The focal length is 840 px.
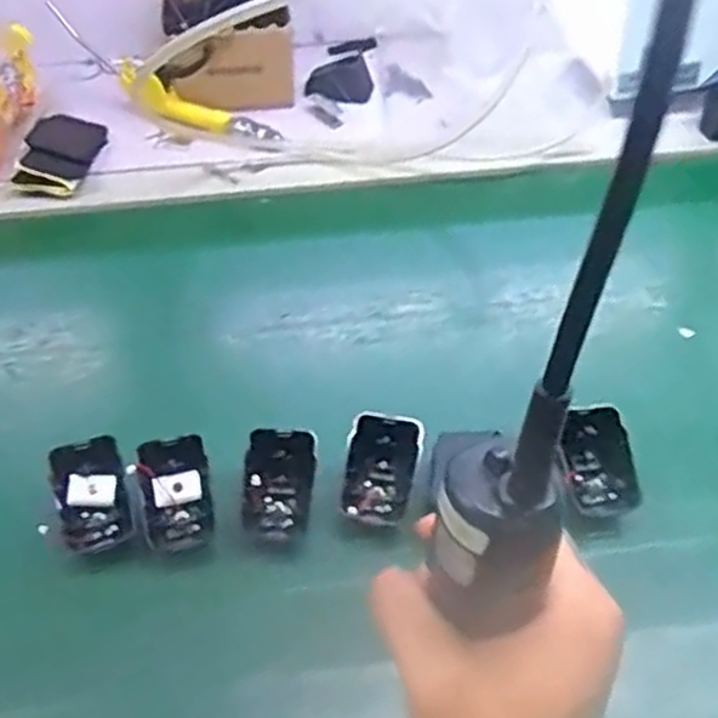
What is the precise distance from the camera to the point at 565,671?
28.0 centimetres

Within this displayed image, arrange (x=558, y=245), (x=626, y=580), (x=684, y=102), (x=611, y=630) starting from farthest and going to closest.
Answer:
(x=684, y=102) > (x=558, y=245) > (x=626, y=580) > (x=611, y=630)

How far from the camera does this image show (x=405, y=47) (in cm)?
94.7

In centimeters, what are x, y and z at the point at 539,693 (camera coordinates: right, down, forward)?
(5.8, 10.8, 27.5)

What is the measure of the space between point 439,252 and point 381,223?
57 millimetres

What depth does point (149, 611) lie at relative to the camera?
73.6cm

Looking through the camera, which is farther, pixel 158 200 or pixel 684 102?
pixel 684 102

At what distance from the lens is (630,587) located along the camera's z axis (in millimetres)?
495

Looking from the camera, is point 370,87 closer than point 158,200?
No

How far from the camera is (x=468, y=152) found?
0.75m

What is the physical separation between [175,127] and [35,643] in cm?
49.3

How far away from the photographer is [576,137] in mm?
787

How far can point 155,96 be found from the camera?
813mm

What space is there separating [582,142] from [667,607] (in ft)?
1.48

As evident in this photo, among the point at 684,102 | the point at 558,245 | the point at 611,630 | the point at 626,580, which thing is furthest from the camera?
the point at 684,102

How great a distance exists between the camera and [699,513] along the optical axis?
54.0cm

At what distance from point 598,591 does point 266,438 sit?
26.5 cm

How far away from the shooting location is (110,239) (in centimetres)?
72.9

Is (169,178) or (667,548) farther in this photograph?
(169,178)

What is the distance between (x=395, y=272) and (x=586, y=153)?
8.44 inches

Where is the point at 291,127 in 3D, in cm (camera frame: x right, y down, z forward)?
(-6.6, -22.7, 82.4)

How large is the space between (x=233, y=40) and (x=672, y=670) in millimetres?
632

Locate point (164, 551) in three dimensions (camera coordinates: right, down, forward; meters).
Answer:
(-0.117, 0.116, 0.500)
